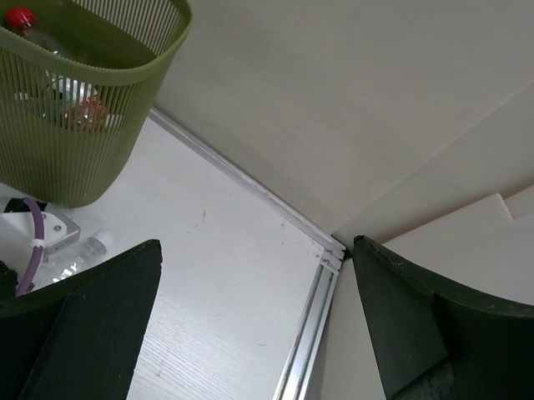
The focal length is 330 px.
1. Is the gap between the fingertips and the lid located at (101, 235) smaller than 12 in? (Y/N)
N.
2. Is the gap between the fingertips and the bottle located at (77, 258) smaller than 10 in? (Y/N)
N.
